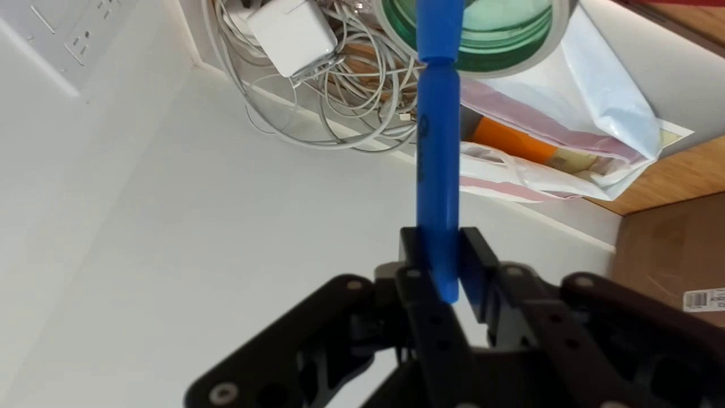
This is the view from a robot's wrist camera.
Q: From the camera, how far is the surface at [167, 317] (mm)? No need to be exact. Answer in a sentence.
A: The distance between the camera and the surface at [167, 317] comes out to 504 mm.
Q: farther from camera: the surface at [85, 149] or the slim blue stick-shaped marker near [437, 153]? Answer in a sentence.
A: Of the two, the surface at [85, 149] and the slim blue stick-shaped marker near [437, 153], the farther is the surface at [85, 149].
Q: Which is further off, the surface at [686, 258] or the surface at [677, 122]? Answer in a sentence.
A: For the surface at [686, 258] versus the surface at [677, 122], the deeper object is the surface at [686, 258].
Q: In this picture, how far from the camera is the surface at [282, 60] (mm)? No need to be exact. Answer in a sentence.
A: The distance from the camera to the surface at [282, 60] is 452 mm.
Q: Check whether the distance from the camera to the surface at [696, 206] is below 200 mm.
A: No
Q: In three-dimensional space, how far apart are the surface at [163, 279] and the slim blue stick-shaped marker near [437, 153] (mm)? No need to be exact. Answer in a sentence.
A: Between the surface at [163, 279] and the slim blue stick-shaped marker near [437, 153], the distance is 462 mm.
